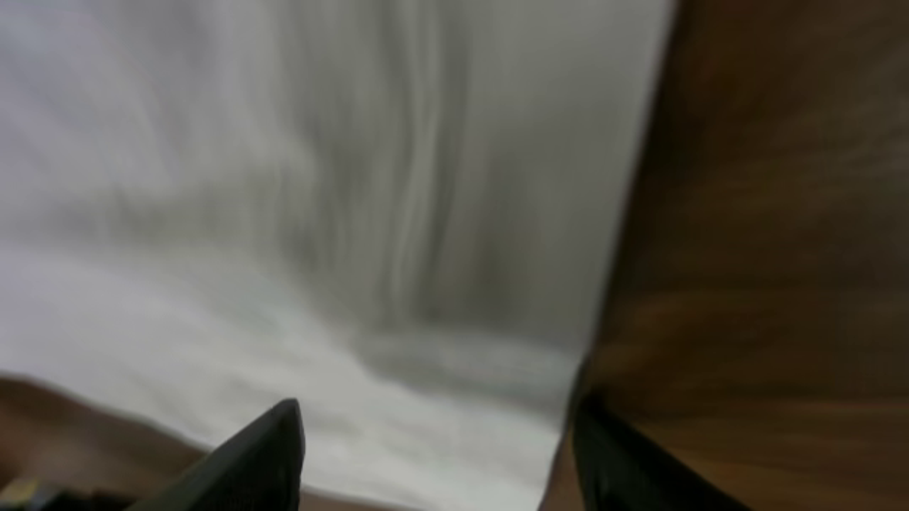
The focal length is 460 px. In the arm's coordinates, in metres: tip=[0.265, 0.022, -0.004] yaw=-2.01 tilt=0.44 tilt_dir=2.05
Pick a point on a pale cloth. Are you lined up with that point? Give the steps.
Pale cloth: at (355, 183)
Spot straight below the gripper: (465, 371)
Offset right in the image ~ -0.020 m
Offset up in the image ~ 0.046 m
Image right, in the arm's axes = (cos(yaw), sin(yaw)) = (cos(-2.01), sin(-2.01)) = (-0.425, -0.905)
Image up, in the arm's axes = (-sin(yaw), cos(yaw)) = (0.905, -0.425)
Move = offset right * image right + offset up * image up = -0.020 * (-0.425, -0.905) + 0.046 * (0.905, -0.425) = (0.050, -0.001) m
Target = tip + move = (0.265, 0.022) + (0.050, -0.001) = (0.315, 0.021) m
Distance to move = sqrt(0.050**2 + (-0.001)**2) = 0.050 m
Lined up (within 0.02 m)? 0.050 >= 0.02, so no
